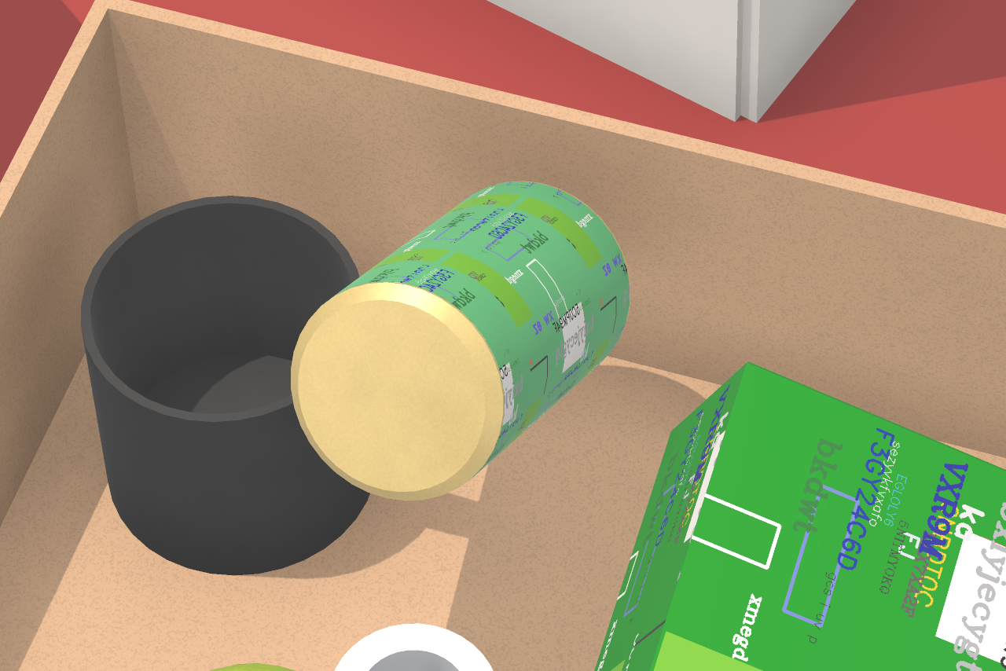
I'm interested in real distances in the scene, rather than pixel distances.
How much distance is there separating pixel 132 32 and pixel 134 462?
138 mm

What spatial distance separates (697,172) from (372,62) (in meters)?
0.108

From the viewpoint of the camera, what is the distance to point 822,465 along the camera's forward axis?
1278 millimetres

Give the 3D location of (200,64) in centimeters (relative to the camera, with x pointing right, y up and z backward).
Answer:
(-9.6, 8.6, -142.1)

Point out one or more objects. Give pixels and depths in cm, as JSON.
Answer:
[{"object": "mug", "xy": [214, 348], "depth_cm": 146.7}]

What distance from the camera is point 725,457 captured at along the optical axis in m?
1.270

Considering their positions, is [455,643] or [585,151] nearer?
[455,643]

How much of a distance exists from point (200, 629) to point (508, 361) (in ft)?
0.589

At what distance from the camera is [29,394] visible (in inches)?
56.42

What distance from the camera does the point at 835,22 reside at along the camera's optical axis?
1.556m

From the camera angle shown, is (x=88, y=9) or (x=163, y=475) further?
(x=88, y=9)

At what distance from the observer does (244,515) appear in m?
1.398

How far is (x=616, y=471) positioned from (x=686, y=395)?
3.8cm

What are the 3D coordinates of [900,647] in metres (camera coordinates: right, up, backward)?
(0.112, -0.088, -1.267)

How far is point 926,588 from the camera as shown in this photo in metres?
1.275

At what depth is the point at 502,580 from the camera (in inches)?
55.91

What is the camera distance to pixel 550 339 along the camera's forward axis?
1.318 metres

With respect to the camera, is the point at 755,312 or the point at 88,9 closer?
the point at 755,312
